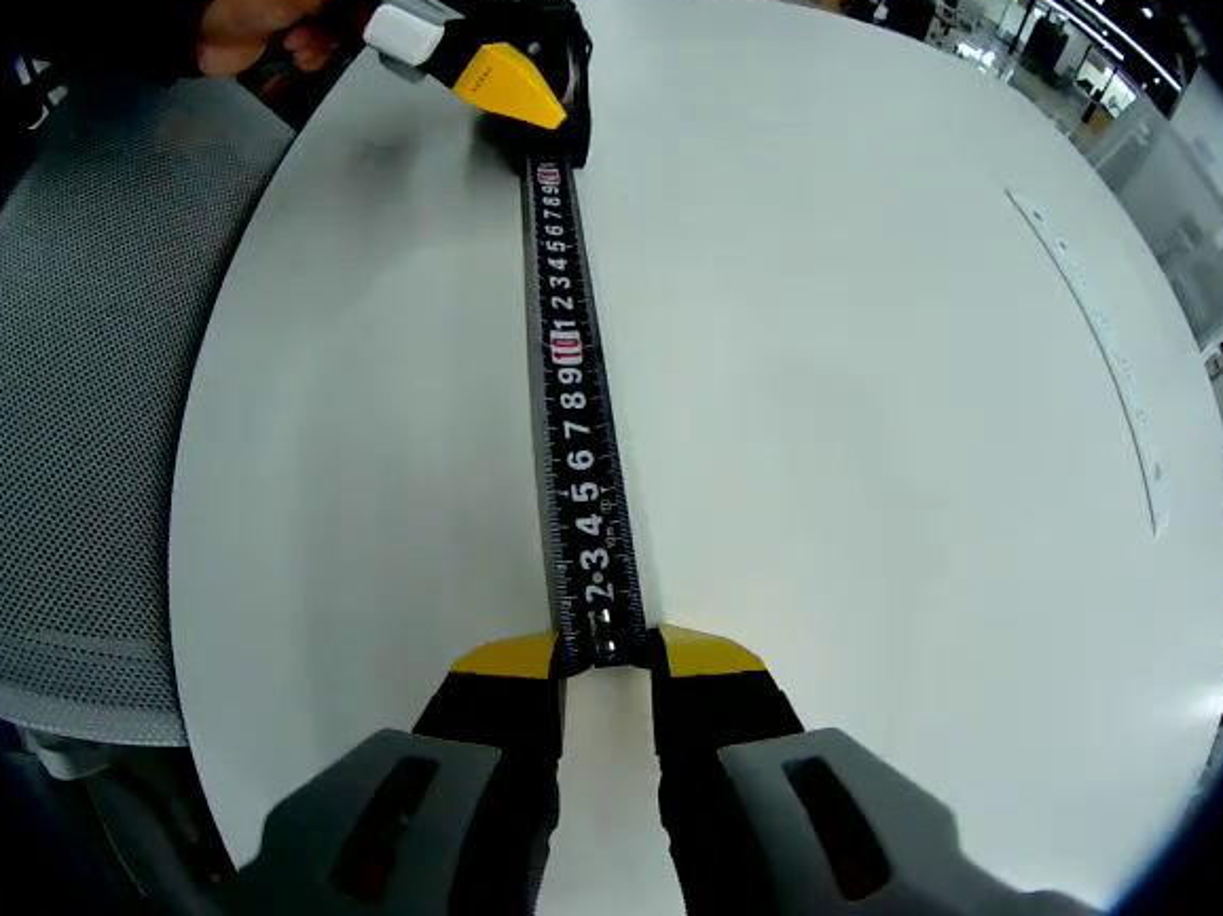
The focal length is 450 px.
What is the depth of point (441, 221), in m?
0.19
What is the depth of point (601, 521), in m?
0.13
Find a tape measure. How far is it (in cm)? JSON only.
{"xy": [585, 513], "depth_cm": 12.6}
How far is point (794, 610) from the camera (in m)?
0.13
